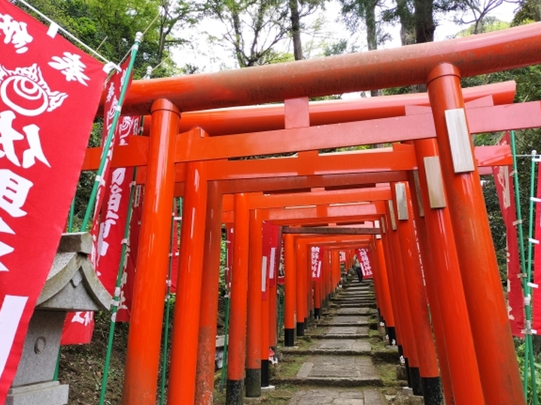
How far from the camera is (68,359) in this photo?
8.00 meters

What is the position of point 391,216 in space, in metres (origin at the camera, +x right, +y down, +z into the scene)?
(2.25, 0.26, 8.15)

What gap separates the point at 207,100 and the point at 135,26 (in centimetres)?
1572

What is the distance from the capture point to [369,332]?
1659cm

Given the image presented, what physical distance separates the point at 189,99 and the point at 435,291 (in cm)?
358

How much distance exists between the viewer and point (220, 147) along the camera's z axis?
174 inches

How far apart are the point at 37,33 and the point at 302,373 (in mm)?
9589

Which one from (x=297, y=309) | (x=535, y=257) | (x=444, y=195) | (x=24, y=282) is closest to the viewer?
(x=24, y=282)

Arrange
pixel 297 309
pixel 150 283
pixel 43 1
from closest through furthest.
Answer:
1. pixel 150 283
2. pixel 43 1
3. pixel 297 309

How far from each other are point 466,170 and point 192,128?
128 inches

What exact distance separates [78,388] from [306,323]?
11.5 metres

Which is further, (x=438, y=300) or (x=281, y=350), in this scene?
(x=281, y=350)

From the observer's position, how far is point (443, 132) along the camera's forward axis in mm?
3819

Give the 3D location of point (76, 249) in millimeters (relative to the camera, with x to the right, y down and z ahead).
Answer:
(-1121, 274, 2534)

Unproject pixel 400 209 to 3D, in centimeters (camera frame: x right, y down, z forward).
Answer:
(220, 11, 744)

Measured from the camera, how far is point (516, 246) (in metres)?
5.46

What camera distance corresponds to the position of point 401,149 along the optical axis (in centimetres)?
528

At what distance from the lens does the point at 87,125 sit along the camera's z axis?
2.91m

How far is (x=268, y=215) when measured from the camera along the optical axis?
30.7 feet

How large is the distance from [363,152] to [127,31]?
1586cm

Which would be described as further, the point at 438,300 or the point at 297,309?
the point at 297,309

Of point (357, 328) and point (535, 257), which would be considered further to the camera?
point (357, 328)

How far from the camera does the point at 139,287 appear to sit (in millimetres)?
4068
